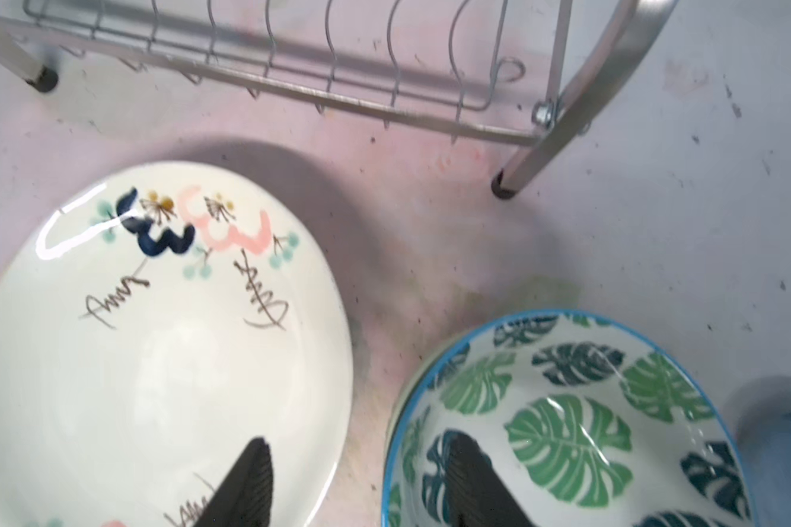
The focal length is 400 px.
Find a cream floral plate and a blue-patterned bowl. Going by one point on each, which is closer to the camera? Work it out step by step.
Cream floral plate: at (163, 343), depth ~ 21.3 cm
Blue-patterned bowl: at (594, 425), depth ~ 17.2 cm
Depths: 17.2 < 21.3
Closer to the camera: blue-patterned bowl
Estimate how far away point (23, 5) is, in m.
0.282
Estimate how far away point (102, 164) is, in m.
0.260
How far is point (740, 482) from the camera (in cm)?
13.6
